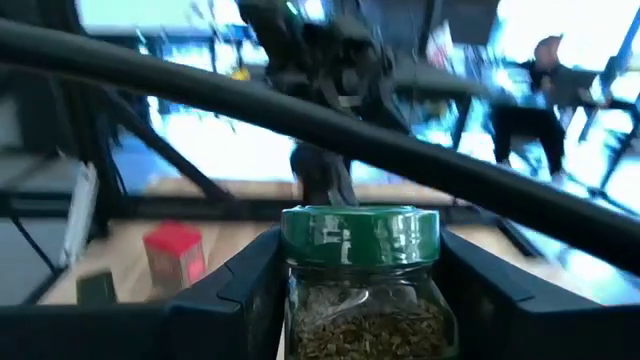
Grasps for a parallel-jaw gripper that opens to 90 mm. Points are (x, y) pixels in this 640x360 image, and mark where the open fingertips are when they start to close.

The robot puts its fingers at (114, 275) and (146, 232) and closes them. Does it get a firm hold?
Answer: No

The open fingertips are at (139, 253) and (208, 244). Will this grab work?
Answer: Yes

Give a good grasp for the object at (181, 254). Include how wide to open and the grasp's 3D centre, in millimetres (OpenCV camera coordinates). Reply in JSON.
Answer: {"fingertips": [[138, 263], [206, 241]], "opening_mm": 87, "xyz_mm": [-203, 94, 431]}

